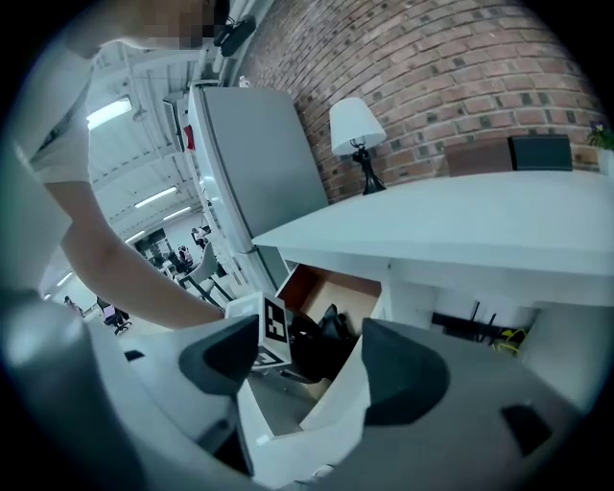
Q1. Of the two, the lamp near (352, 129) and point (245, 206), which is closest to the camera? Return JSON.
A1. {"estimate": "lamp near (352, 129)"}

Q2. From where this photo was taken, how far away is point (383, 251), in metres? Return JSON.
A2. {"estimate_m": 0.120}

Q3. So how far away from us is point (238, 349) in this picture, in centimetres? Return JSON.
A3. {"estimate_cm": 6.5}

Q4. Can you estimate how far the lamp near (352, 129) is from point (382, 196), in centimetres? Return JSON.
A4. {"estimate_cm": 25.1}

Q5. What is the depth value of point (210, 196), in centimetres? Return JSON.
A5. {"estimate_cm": 71.4}

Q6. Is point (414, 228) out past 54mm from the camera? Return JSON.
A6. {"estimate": true}

